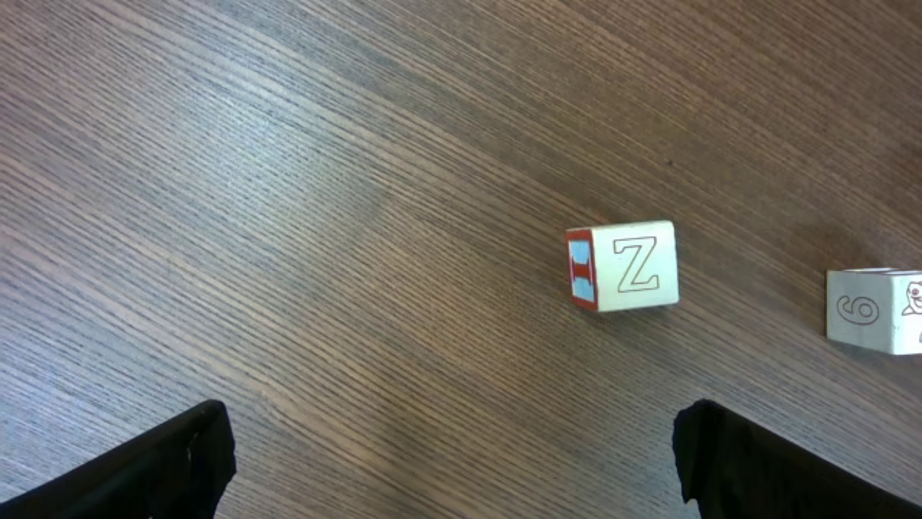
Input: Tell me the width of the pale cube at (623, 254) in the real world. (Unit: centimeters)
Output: 3.8 cm
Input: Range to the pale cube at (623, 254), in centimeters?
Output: 16.3 cm
